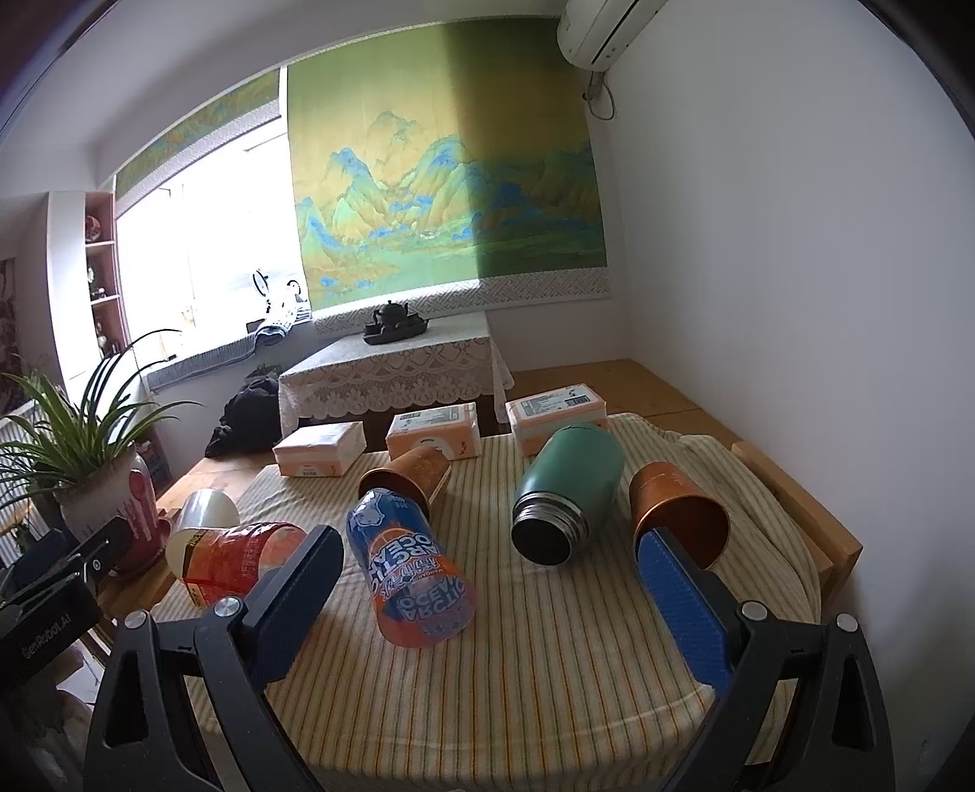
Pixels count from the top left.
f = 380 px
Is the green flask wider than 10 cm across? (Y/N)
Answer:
N
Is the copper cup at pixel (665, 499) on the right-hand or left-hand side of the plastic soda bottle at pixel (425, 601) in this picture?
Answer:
right
